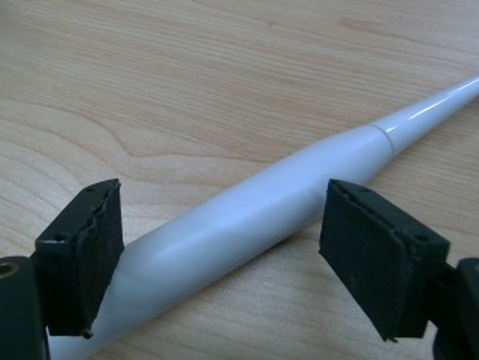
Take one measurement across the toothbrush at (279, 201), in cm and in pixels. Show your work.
Physical size ≈ 2.4 cm
Opposite edges: (262, 171), (297, 230)
Size in the image = sqrt((297 - 262)^2 + (230 - 171)^2) = 69 px
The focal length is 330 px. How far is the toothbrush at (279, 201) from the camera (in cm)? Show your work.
Distance = focal length * physical size / size in the image = 330 * 2.4 / 69 = 11.5 cm
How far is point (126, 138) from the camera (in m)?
0.150
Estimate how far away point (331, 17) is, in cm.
17.1
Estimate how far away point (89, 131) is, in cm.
15.5
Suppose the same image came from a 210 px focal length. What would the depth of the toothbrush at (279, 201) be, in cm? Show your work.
Distance = focal length * physical size / size in the image = 210 * 2.4 / 69 = 7.3 cm
